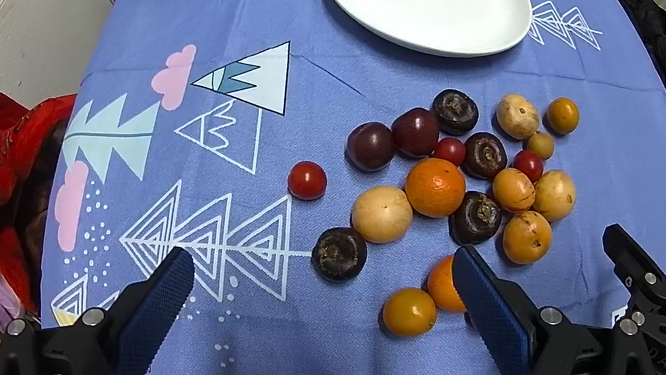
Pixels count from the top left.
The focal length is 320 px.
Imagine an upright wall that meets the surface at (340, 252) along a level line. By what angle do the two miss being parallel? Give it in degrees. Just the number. 81
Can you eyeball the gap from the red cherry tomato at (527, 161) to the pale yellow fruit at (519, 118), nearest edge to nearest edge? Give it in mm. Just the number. 18
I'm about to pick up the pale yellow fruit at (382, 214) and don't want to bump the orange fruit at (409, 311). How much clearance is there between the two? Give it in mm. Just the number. 37
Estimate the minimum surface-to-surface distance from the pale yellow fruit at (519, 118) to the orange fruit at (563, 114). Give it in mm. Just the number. 26
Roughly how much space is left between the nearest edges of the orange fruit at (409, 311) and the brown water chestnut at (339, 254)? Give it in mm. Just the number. 30
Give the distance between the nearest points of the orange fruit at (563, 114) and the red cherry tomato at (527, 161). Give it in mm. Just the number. 53
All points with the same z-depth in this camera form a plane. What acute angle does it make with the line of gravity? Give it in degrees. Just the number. 73
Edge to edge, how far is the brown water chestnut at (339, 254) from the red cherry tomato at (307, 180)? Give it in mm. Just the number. 29
